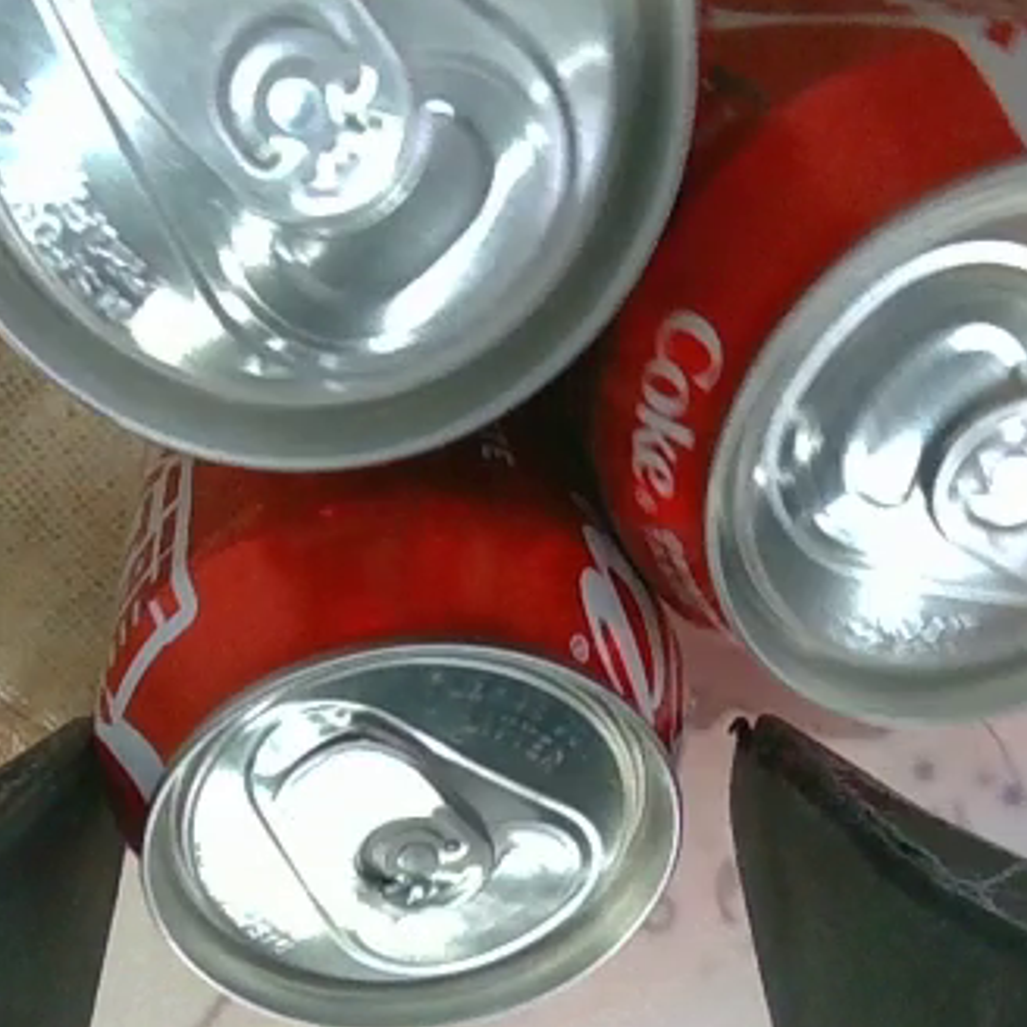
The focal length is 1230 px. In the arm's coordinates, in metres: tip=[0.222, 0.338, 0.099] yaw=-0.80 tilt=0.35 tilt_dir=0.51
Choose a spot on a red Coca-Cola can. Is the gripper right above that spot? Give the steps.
Red Coca-Cola can: pixel (392, 702)
Spot straight below the gripper: (429, 758)
Offset right in the image: about -0.006 m
Offset up in the image: about 0.028 m
Image right, in the arm's axes = (cos(yaw), sin(yaw)) = (cos(-0.80), sin(-0.80)) = (0.697, -0.717)
Image up, in the arm's axes = (-sin(yaw), cos(yaw)) = (0.717, 0.697)
Move = offset right * image right + offset up * image up = -0.006 * (0.697, -0.717) + 0.028 * (0.717, 0.697) = (0.016, 0.024) m
New position = tip + move = (0.222, 0.338) + (0.016, 0.024) = (0.238, 0.362) m
Distance to move = sqrt(0.016^2 + 0.024^2) = 0.029 m
Lined up (within 0.02 m)? 0.029 >= 0.02, so no
